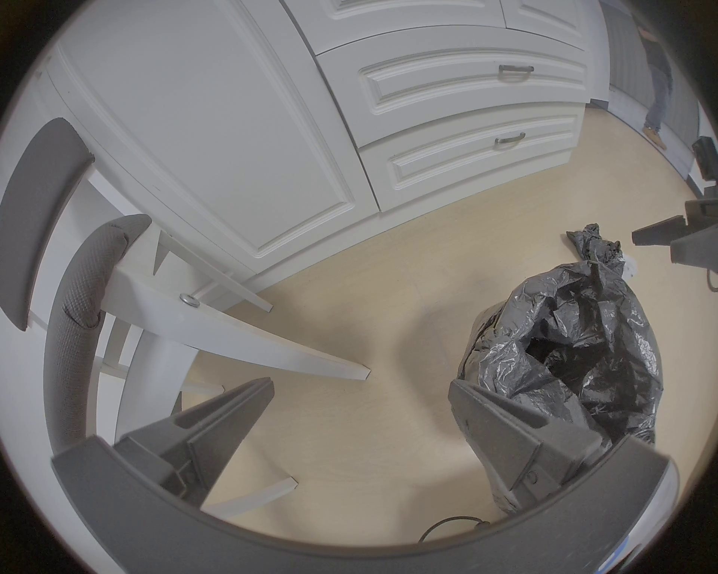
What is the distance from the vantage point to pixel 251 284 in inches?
23.20

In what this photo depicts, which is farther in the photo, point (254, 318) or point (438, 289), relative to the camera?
point (254, 318)

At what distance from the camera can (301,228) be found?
1.519 ft

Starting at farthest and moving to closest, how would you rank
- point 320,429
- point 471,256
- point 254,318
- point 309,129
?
point 254,318 → point 471,256 → point 320,429 → point 309,129

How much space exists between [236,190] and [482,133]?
22.42 inches

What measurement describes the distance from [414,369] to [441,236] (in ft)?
1.114

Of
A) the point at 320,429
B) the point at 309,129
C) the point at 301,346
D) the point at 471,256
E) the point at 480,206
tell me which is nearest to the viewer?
the point at 301,346

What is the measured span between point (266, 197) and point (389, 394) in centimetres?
48.4

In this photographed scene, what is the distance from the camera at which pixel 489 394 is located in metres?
0.063

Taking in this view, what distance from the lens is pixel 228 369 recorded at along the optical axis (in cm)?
53.7

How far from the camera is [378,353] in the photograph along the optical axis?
0.409 m

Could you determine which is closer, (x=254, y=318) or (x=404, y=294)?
(x=404, y=294)

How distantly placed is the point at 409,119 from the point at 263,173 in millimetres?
301

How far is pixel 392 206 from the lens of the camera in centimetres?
46.9

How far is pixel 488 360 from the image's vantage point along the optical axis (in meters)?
0.127

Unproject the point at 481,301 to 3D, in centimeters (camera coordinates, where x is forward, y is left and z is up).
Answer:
(37.6, -26.6, -3.0)

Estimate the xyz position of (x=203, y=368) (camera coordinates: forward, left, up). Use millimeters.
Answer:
(584, 594, -308)

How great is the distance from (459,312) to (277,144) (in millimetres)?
488

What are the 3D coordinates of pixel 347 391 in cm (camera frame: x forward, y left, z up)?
(39.1, 2.4, -22.7)

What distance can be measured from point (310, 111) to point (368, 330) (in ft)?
1.486

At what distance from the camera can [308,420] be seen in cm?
38.7

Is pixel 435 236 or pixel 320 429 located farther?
pixel 435 236

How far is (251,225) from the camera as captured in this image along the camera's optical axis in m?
0.410
